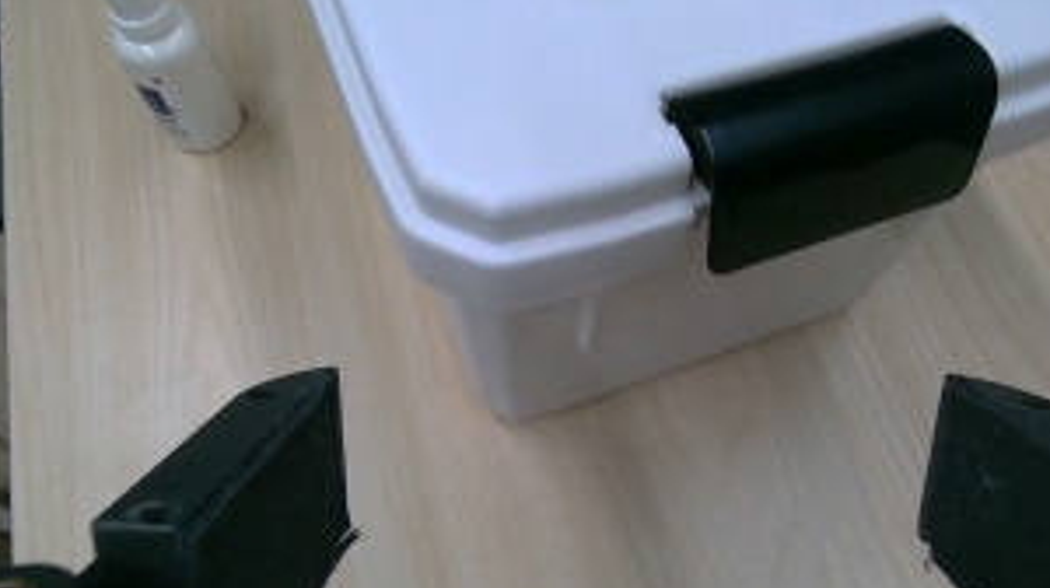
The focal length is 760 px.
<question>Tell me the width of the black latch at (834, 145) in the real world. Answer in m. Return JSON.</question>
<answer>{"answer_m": 0.036}</answer>
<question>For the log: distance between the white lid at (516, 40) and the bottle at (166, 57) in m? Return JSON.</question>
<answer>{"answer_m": 0.178}</answer>
